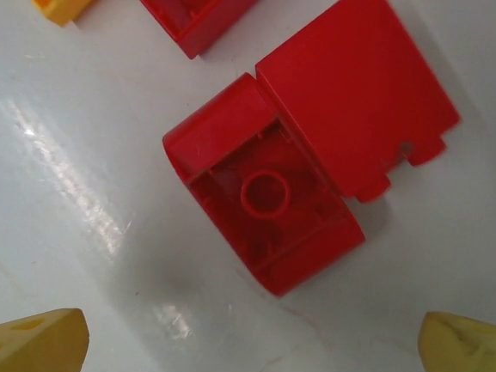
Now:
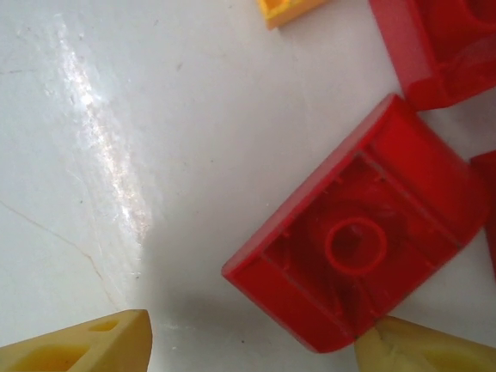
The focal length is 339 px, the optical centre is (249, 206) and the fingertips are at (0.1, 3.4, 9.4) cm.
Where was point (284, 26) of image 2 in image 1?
[77, 22]
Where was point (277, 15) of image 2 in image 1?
[53, 13]
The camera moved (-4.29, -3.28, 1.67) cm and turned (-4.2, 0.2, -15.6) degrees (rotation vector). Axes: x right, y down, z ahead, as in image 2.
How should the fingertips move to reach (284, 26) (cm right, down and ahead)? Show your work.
Same point in image 1: (77, 22)
Lens distortion: small
Without the rotation = (77, 22) rotated by (4.2, -0.2, 15.6) degrees = (129, -54)
Parallax in x = 129 - 284 = -155 px
Pixels from centre = 129 - 249 = -120 px
Depth = (focal length * move right - pixels from centre * move ahead) / parallax = (339 * (-4.29) - (-120) * 1.67) / (-155) = (-1454.31 - (-200.4)) / (-155) = -1253.91 / (-155) = 8.1 cm
Right of the camera = (x - centre x) * depth / focal length = (284 - 249) * 8.1 / 339 = 0.8 cm
Down from the camera = (y - centre y) * depth / focal length = (26 - 206) * 8.1 / 339 = -4.3 cm
Offset = (right, down, depth) - fingertips = (0.8, -4.3, 8.1) - (0.1, 3.4, 9.4) = (0.7, -7.7, -1.3) cm
Would the fingertips close on that exact spot? no
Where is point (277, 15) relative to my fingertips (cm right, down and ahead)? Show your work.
Same point in image 1: (53, 13)
Lens distortion: small
Without the rotation = (53, 13) rotated by (4.2, -0.2, 15.6) degrees = (107, -71)
Parallax in x = 107 - 277 = -170 px
Pixels from centre = 107 - 249 = -142 px
Depth = (focal length * move right - pixels from centre * move ahead) / parallax = (339 * (-4.29) - (-142) * 1.67) / (-170) = (-1454.31 - (-237.14)) / (-170) = -1217.17 / (-170) = 7.2 cm
Right of the camera = (x - centre x) * depth / focal length = (277 - 249) * 7.2 / 339 = 0.6 cm
Down from the camera = (y - centre y) * depth / focal length = (15 - 206) * 7.2 / 339 = -4.1 cm
Offset = (right, down, depth) - fingertips = (0.6, -4.1, 7.2) - (0.1, 3.4, 9.4) = (0.5, -7.5, -2.2) cm
Would the fingertips close on that exact spot? no
